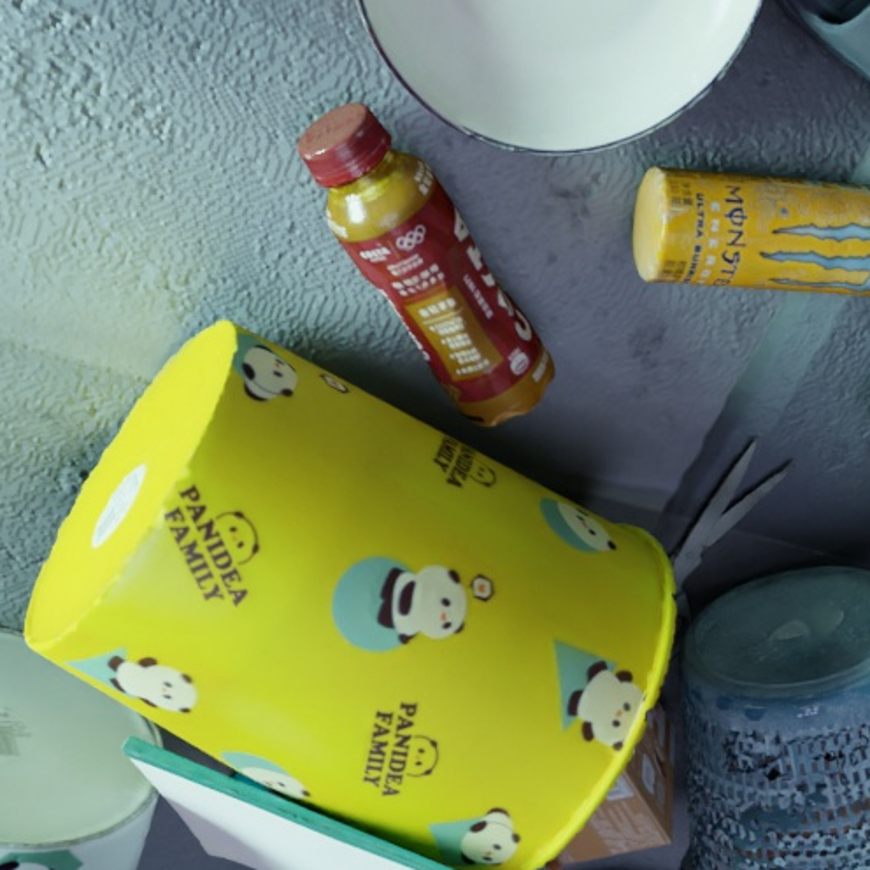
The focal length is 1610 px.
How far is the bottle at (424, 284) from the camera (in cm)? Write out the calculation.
Opposite edges: (322, 115), (528, 413)
Actual size: about 18.1 cm
Apparent size = sqrt((528 - 322)^2 + (413 - 115)^2) = 362 px
Depth = focal length * actual size / apparent size = 1610 * 18.1 / 362 = 80.5 cm
